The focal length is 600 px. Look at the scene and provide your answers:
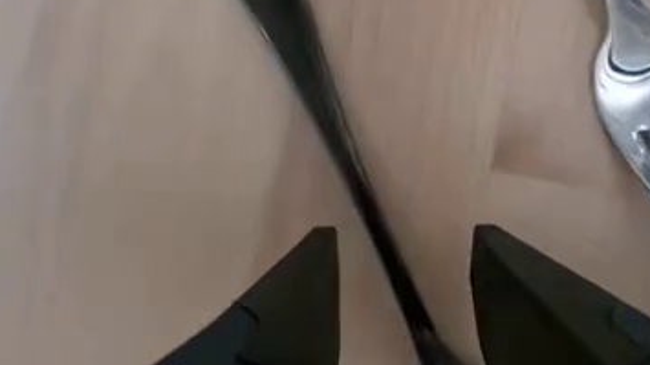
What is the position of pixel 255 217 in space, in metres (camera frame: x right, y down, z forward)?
(-0.016, 0.008, 0.136)

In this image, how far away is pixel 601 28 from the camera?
4.92 inches

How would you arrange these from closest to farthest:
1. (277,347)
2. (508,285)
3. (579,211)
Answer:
(277,347), (508,285), (579,211)

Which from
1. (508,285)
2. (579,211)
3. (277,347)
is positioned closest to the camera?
(277,347)

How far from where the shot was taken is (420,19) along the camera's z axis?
13.1 cm

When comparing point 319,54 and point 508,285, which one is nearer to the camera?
point 508,285

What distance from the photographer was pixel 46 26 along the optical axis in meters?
0.144

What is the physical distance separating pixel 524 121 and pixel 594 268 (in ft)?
0.113

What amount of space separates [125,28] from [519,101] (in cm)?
9.3

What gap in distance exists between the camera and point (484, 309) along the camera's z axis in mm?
98

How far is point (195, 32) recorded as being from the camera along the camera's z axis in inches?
5.45

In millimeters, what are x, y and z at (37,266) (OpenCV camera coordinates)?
(-68, 20, 143)

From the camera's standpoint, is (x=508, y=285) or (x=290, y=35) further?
(x=290, y=35)

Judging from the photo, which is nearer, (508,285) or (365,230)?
(508,285)

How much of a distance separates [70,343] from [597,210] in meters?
0.123

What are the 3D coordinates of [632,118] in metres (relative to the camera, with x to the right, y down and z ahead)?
(0.066, -0.014, 0.124)

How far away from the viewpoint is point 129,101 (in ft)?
0.461

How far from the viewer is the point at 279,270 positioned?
3.38 inches

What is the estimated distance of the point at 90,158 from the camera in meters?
0.142

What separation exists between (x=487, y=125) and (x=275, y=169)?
48 mm

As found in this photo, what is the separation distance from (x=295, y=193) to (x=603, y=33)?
7.6 cm

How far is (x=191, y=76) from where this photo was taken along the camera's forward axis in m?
0.138

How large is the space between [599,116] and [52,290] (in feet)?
0.429
